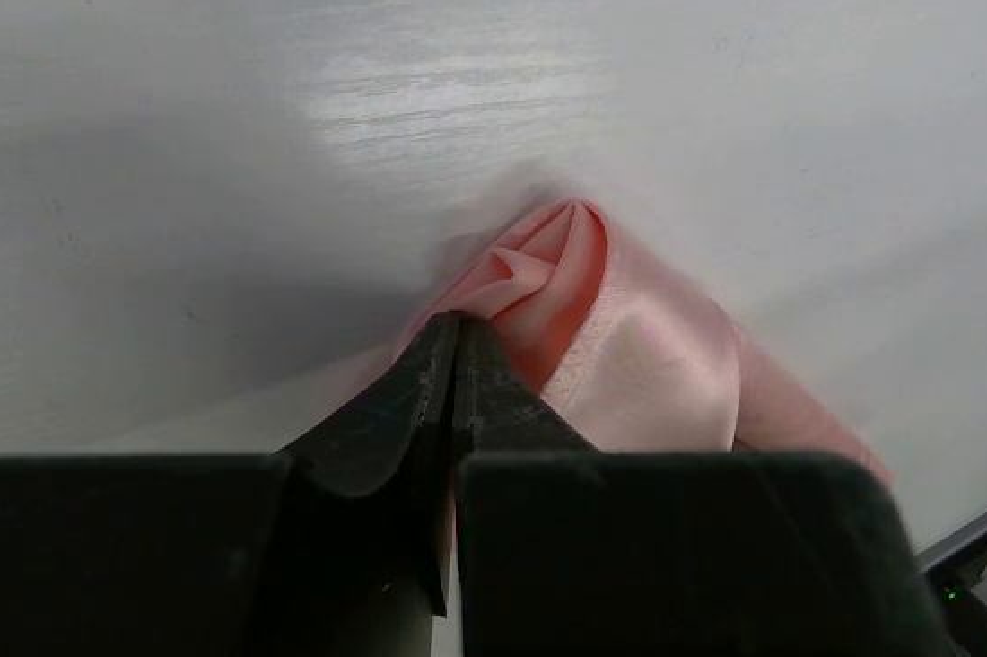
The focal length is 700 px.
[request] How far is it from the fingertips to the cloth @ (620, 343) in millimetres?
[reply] 36 millimetres
